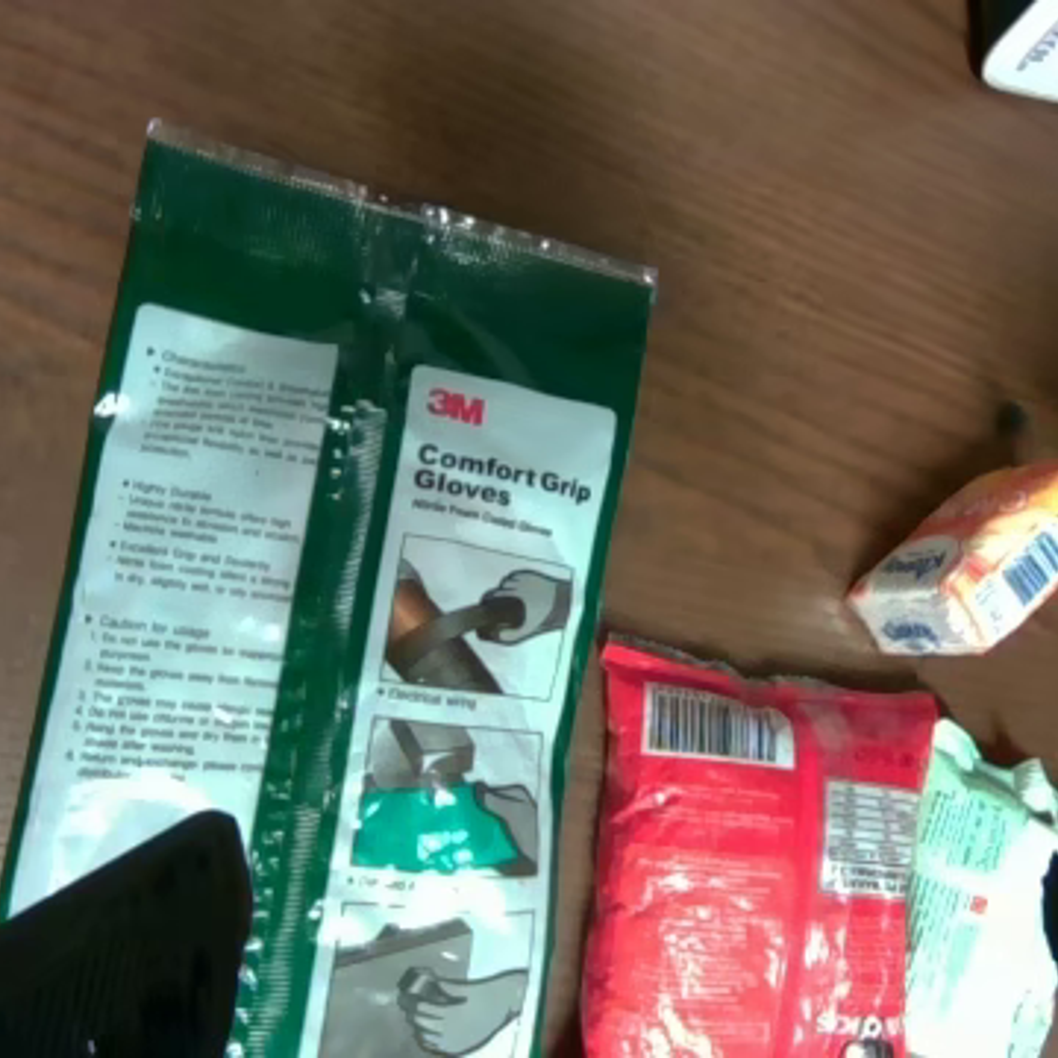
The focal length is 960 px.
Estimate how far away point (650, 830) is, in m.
0.261
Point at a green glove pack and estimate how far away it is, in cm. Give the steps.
Pixel: (362, 409)
Endpoints: (68, 564), (585, 663)
Size in the image = sqrt((585 - 68)^2 + (663 - 564)^2) = 526 px
Physical size ≈ 13.4 cm
Depth = focal length * physical size / size in the image = 960 * 13.4 / 526 = 24.5 cm
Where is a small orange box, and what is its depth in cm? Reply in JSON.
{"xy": [991, 553], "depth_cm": 27.7}
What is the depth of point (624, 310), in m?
0.286
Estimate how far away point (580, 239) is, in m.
0.295
